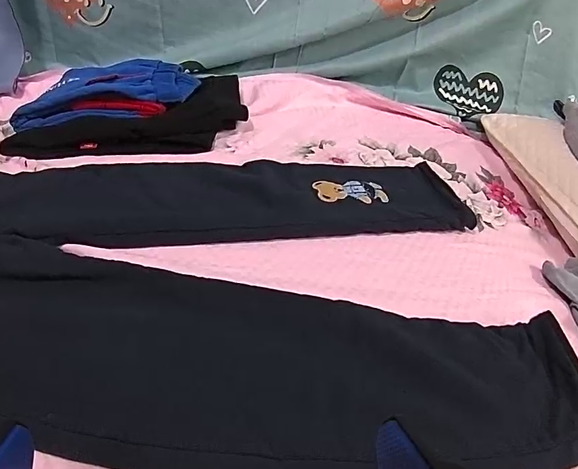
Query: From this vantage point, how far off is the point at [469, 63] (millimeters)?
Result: That's 715 mm.
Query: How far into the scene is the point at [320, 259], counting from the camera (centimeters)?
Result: 34.9 cm or so.
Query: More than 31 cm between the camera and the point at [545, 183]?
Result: Yep.
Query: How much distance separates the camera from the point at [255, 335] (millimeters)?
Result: Depth: 246 mm.
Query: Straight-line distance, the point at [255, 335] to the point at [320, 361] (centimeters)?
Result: Approximately 4.3 cm.
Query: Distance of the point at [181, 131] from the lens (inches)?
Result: It's 19.1 in away.
